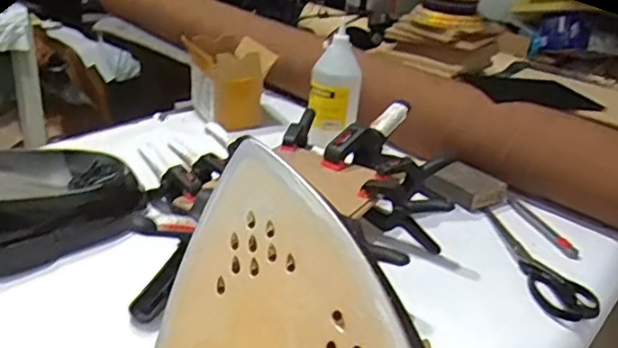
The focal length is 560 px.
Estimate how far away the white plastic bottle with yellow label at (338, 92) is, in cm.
89.5
